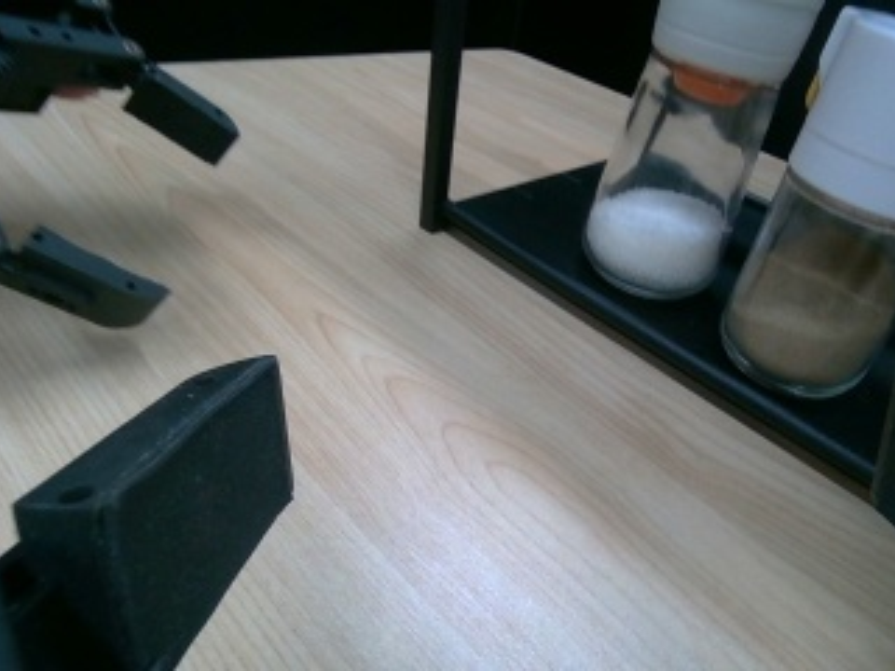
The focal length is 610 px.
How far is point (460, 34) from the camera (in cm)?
26.0
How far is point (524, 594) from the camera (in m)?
0.16
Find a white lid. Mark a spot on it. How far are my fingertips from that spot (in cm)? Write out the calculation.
Where the fingertips would meet: pixel (572, 370), depth ≈ 11.2 cm
White lid: pixel (736, 37), depth ≈ 21.1 cm
Forward = object depth − fingertip depth = 21.1 − 11.2 = 9.9 cm
Right of the fingertips ≈ 6.5 cm
Down from the fingertips ≈ -11.0 cm
Distance = √(forward² + right² + down²) = √(9.9² + 6.5² + (-11.0)²) = 16.2 cm
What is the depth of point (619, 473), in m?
0.20
